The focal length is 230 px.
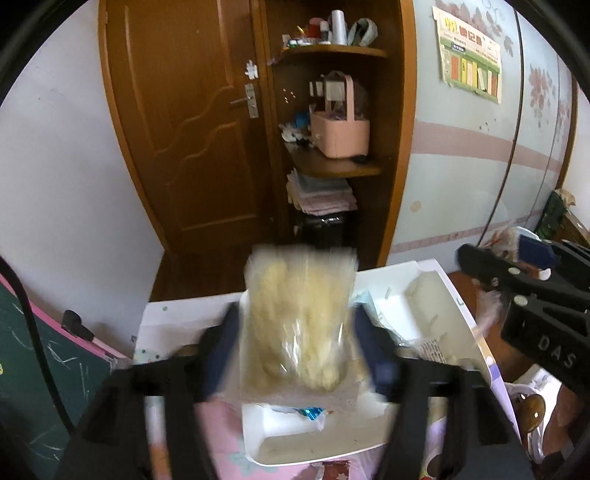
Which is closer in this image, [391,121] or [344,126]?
[391,121]

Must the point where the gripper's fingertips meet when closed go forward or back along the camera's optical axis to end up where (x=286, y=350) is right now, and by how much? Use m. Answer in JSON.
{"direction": "back", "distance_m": 0.034}

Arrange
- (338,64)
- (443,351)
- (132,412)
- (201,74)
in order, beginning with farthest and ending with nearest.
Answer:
(201,74)
(338,64)
(443,351)
(132,412)

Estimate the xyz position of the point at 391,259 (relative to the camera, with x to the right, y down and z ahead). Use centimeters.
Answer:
(45.0, 4.4, 97.6)

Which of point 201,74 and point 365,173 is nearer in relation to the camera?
point 365,173

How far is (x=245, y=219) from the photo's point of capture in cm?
143.0

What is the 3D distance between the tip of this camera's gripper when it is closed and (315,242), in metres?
0.996

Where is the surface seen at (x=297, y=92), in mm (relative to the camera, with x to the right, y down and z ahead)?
(23, -801, 948)

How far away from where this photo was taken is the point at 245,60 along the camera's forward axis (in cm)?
80.6

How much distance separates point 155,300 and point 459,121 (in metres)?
1.748

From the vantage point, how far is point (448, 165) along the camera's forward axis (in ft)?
2.217

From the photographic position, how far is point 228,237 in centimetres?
149.6

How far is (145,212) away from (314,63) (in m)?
1.316

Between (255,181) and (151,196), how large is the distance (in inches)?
26.58

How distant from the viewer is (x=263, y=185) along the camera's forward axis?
4.261 ft

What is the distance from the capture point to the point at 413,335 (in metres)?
0.331

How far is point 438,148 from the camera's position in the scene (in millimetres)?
622

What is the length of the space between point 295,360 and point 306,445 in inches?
9.63

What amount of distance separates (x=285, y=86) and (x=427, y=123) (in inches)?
28.54

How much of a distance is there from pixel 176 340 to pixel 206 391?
1.193ft

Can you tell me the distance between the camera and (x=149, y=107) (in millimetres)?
845

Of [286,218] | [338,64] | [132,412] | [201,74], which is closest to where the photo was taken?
[132,412]

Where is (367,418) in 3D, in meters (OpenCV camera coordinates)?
(0.104, 0.235, 0.239)

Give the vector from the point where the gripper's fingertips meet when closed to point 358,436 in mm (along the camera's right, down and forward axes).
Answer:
(88, 216, 89)

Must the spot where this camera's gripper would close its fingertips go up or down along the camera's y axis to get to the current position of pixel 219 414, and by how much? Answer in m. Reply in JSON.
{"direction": "down", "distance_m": 0.209}

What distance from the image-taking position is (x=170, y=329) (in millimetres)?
371

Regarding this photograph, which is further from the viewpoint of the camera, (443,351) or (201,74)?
(201,74)
